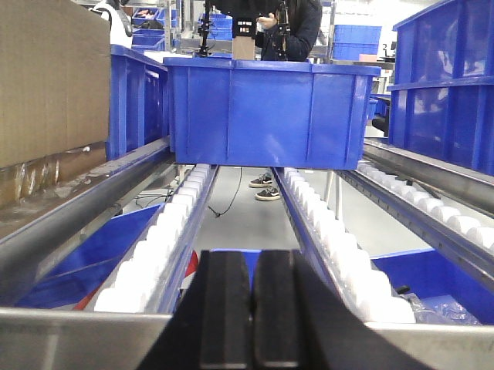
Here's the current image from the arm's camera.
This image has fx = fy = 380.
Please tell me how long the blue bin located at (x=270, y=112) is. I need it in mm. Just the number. 332
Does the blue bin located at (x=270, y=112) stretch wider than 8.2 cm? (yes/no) yes
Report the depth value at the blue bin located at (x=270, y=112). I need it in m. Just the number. 0.628
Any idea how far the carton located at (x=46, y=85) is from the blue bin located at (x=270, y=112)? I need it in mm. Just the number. 360
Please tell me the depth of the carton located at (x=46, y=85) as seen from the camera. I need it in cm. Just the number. 34.1
